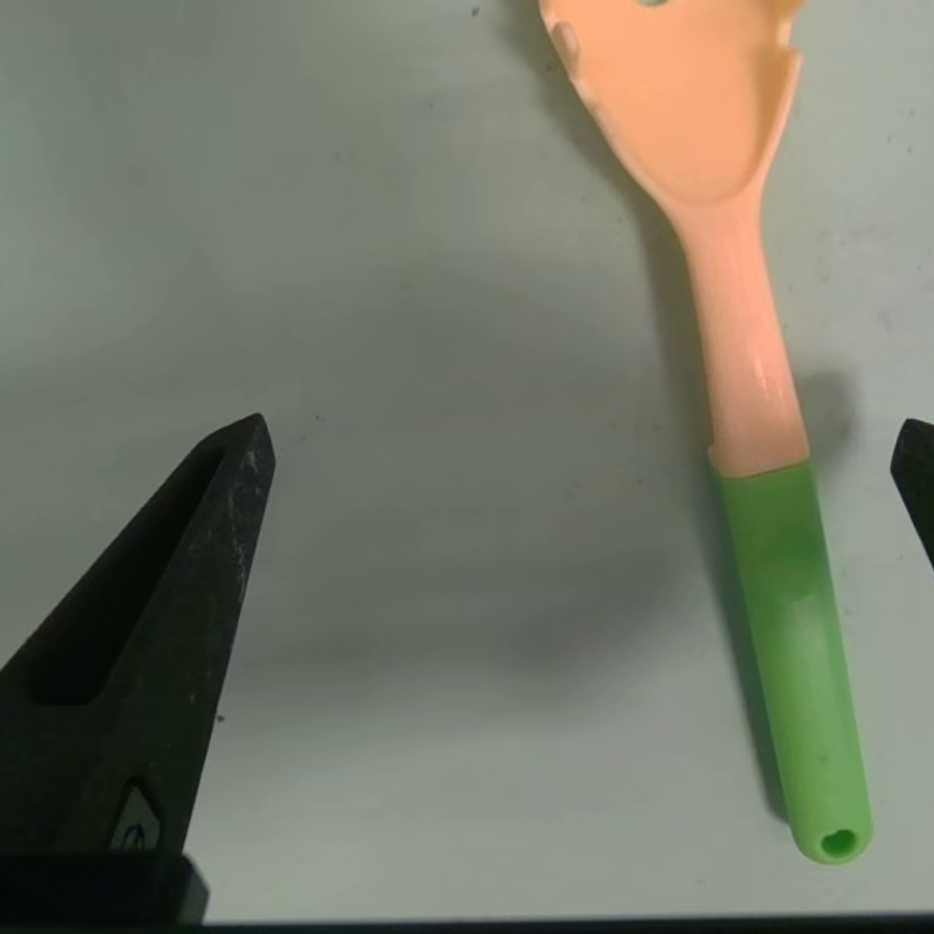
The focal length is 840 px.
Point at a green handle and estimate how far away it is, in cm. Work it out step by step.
Location: (773, 514)
Opposite edges: (759, 674), (845, 657)
Span in pixels = sqrt((845 - 759)**2 + (674 - 657)**2) = 88 px
True span ~ 1.5 cm
Depth = focal length * true span / span in pixels = 840 * 1.5 / 88 = 14.3 cm
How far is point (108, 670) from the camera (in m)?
0.079
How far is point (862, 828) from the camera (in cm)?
14.7
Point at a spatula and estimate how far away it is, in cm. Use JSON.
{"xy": [681, 66], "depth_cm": 11.9}
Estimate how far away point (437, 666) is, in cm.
15.1
